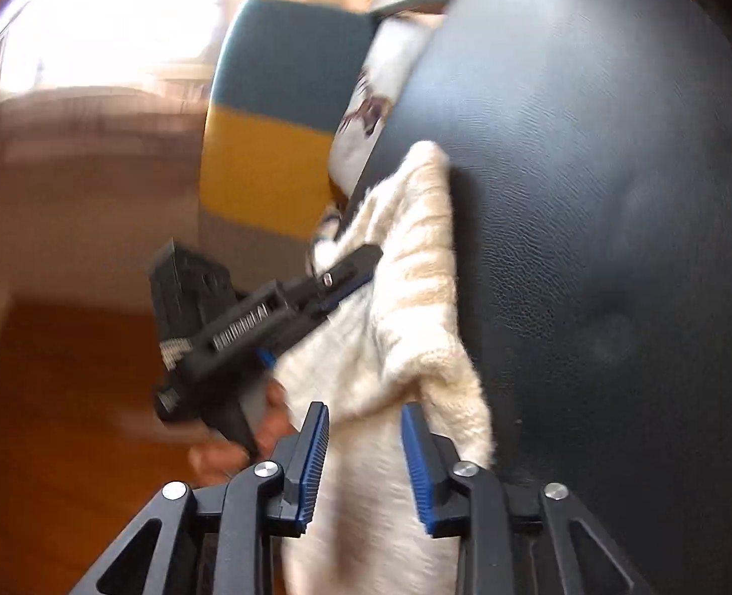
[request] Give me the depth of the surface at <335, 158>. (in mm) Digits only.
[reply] 759
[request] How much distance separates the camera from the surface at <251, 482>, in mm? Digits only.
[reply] 66
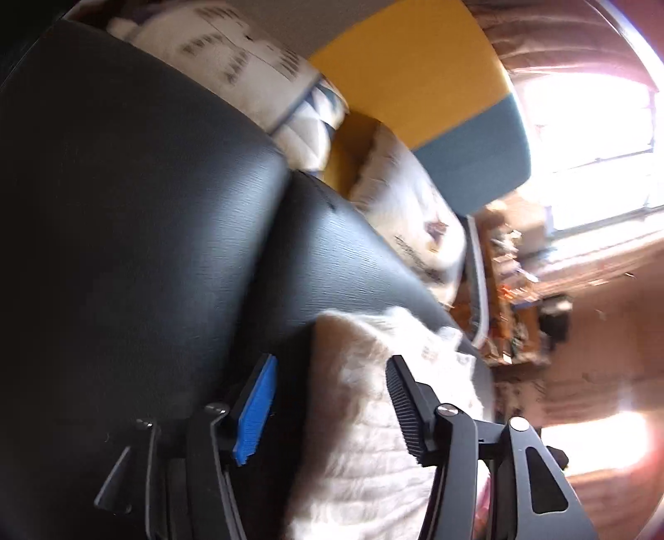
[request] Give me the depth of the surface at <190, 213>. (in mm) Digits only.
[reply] 114
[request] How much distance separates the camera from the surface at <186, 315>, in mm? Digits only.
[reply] 106
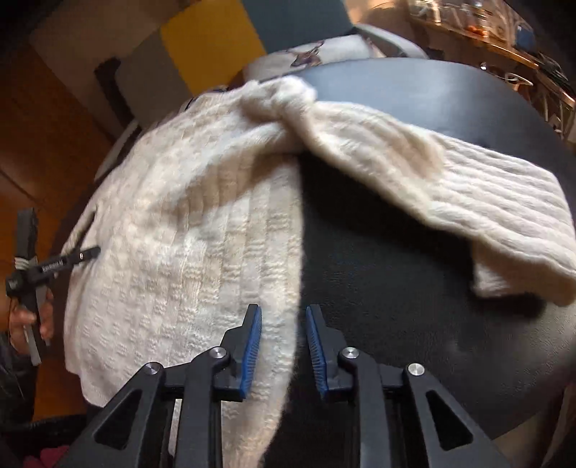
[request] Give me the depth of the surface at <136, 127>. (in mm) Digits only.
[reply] 817
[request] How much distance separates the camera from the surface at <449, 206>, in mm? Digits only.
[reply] 124
